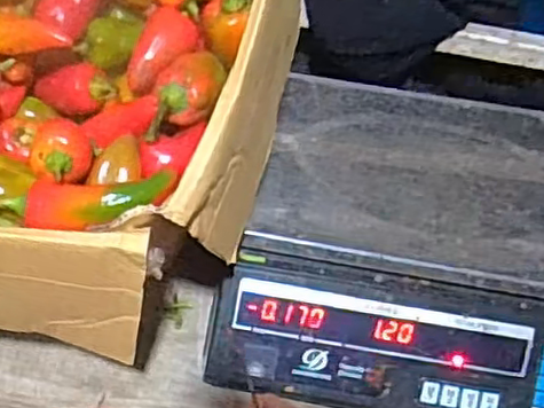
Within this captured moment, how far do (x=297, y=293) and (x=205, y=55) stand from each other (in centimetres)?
21.1

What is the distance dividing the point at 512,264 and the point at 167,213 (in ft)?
1.093

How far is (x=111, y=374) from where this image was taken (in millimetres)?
601

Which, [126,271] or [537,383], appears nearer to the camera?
[126,271]

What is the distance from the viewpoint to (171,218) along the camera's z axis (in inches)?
15.95

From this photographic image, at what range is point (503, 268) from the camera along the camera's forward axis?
2.035 ft

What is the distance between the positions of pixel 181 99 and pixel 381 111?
311 millimetres

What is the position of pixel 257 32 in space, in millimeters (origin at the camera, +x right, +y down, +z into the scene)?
(-10, -97, 429)

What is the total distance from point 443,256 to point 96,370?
300mm

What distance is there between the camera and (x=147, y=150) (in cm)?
47.2

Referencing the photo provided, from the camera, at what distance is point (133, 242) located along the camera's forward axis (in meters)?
0.399

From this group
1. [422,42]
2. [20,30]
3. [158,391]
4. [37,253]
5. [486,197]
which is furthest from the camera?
[422,42]

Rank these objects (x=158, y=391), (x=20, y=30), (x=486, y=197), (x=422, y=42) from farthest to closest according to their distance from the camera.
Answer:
(x=422, y=42)
(x=486, y=197)
(x=158, y=391)
(x=20, y=30)

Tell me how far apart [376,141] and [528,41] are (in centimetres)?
21.4

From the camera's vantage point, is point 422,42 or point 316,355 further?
point 422,42

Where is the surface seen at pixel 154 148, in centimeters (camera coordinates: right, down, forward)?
(-7.8, -3.7, 47.9)

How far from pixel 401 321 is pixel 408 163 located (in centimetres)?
15.1

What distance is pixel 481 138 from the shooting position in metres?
0.727

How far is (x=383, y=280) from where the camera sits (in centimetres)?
61.1

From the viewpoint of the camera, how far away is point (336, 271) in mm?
602

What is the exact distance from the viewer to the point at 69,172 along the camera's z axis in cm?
42.9

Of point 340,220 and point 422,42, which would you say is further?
point 422,42

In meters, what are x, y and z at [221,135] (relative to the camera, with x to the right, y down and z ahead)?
(-0.029, -0.038, 0.416)
